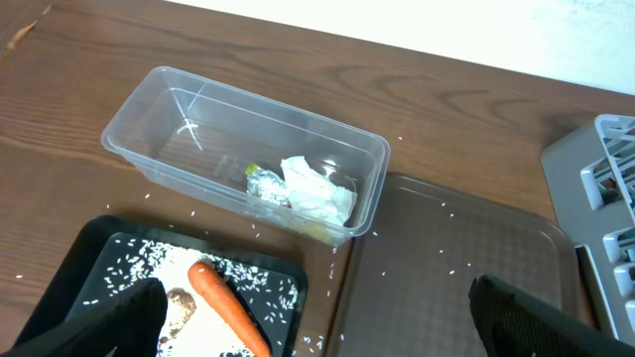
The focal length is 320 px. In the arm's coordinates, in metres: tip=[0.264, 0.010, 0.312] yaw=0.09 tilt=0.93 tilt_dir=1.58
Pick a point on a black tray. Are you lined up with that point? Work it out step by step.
Black tray: at (75, 287)
Spot straight below the gripper: (287, 329)
Offset right in the image ≈ -0.246 m
Offset up in the image ≈ 0.041 m
Image right, in the arm's axes = (cos(yaw), sin(yaw)) = (cos(0.09), sin(0.09)) = (0.996, 0.090)
Image up, in the arm's axes = (-sin(yaw), cos(yaw)) = (-0.090, 0.996)
Move = offset right × image right + offset up × image up = -0.246 × (0.996, 0.090) + 0.041 × (-0.090, 0.996) = (-0.249, 0.019) m
Goal = tip + move = (0.264, 0.010) + (-0.249, 0.019) = (0.015, 0.029) m
Length of the move = √((-0.249)² + 0.019²) = 0.250 m
Lined up (within 0.02 m)? 0.250 ≥ 0.02, so no
